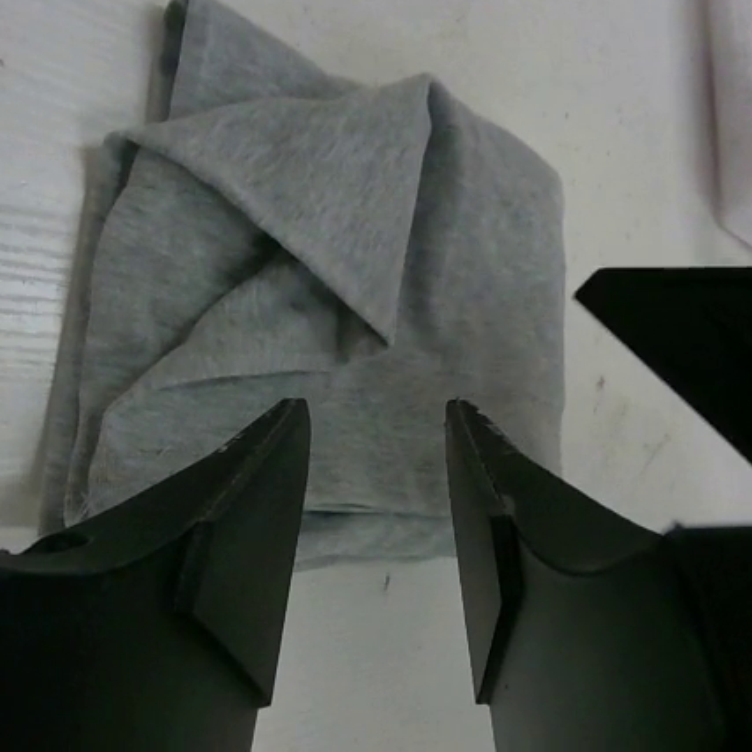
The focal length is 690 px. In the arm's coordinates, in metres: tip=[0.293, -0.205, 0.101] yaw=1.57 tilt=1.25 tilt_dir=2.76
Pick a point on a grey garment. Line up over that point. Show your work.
Grey garment: at (335, 242)
Where the gripper would land: (195, 430)
Error right in the picture: about 0.028 m
Error up in the picture: about 0.057 m
Picture right, in the arm's axes = (cos(yaw), sin(yaw)) = (cos(1.57), sin(1.57)) = (0.001, 1.000)
Picture up, in the arm's axes = (-sin(yaw), cos(yaw)) = (-1.000, 0.001)
Move = error right * picture right + error up * picture up = 0.028 * (0.001, 1.000) + 0.057 * (-1.000, 0.001) = (-0.057, 0.028) m
New position = tip + move = (0.293, -0.205) + (-0.057, 0.028) = (0.236, -0.177) m
Length of the move = sqrt((-0.057)^2 + 0.028^2) = 0.064 m
Lined up before the move (within 0.02 m)? 0.064 >= 0.02, so no
